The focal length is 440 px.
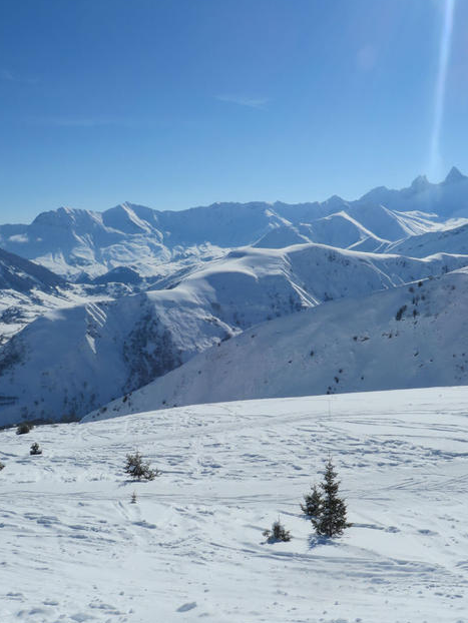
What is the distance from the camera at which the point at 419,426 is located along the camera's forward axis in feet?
50.3

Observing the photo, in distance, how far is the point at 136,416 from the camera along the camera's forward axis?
22897mm

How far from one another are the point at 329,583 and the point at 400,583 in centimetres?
111

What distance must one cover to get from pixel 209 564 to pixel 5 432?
58.1ft

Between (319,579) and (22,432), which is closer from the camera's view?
(319,579)

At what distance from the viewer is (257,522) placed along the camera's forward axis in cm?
924

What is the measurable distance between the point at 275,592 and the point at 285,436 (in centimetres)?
941

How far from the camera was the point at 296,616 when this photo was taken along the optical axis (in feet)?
18.2

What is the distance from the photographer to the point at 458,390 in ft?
74.2

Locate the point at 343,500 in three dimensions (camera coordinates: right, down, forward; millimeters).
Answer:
(2451, 4272, 9347)

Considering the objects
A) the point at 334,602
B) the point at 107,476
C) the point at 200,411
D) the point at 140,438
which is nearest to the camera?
the point at 334,602

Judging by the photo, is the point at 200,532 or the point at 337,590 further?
the point at 200,532

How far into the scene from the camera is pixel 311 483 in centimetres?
1140

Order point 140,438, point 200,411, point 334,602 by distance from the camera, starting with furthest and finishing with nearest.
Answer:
point 200,411
point 140,438
point 334,602

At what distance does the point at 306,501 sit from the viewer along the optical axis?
974 centimetres

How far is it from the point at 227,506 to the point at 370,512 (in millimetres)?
3320

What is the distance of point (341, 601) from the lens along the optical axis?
6005mm

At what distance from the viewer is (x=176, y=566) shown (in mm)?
7289

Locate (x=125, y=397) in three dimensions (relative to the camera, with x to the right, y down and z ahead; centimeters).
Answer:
(-1294, 1064, 5212)

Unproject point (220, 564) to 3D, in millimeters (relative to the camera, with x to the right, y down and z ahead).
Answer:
(-224, 4508, 7348)

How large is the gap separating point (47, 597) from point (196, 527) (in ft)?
11.4

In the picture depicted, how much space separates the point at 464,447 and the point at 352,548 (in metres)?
7.14

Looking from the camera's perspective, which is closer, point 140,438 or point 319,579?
point 319,579
